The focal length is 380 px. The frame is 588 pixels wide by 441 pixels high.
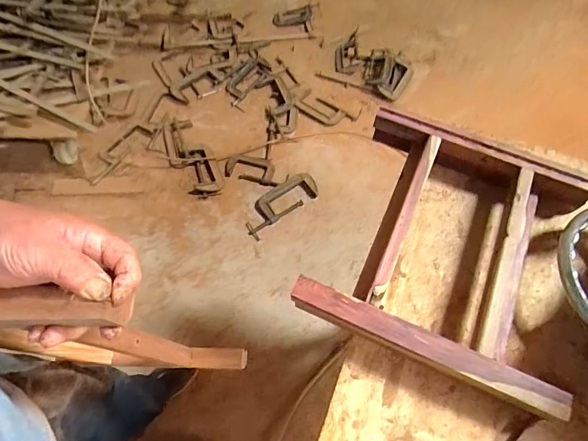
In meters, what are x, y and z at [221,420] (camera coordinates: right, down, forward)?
(-0.209, 0.573, 1.083)

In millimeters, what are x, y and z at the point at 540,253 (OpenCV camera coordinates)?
(358, 48, 546)

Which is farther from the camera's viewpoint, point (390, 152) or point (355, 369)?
point (390, 152)

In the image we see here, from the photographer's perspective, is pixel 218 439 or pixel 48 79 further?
pixel 48 79

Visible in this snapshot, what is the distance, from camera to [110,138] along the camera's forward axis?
4.963 feet

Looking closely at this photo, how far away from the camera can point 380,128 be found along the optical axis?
58.5cm

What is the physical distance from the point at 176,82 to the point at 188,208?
0.663 meters

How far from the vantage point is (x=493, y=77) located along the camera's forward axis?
5.182ft

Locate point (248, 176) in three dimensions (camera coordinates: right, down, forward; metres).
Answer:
(-0.173, -0.167, 1.434)

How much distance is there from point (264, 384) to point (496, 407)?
0.808 metres

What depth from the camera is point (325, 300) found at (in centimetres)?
45.5

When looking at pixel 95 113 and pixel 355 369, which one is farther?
pixel 95 113

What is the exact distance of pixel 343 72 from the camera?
61.44 inches

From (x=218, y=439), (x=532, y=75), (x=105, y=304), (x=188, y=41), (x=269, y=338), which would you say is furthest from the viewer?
(x=188, y=41)

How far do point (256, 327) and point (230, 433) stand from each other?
0.304 metres

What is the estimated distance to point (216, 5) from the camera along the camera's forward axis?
65.74 inches

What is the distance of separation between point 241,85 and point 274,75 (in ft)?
0.508

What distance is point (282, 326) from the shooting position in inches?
47.66

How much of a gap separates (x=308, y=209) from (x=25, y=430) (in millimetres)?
1107

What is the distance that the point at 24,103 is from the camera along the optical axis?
1.315 m

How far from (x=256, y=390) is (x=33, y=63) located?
1.406 meters

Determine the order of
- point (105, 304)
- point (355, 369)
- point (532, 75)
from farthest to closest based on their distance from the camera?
1. point (532, 75)
2. point (355, 369)
3. point (105, 304)

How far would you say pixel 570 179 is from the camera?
0.524 metres
